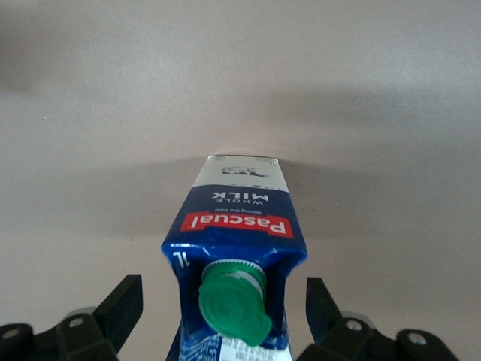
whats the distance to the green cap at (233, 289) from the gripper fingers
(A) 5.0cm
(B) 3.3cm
(A)
